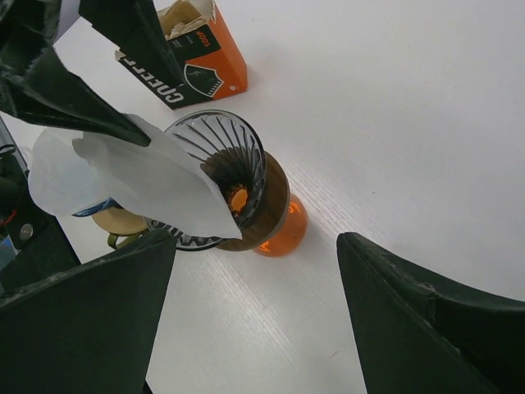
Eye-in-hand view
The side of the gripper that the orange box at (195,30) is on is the left.
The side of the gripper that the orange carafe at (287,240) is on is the right.
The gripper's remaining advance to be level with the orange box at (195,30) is 31.6 centimeters.
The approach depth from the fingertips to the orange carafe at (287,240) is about 12.4 centimeters.
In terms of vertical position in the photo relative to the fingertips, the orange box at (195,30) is further up.
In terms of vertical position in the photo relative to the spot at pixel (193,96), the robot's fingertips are further down.
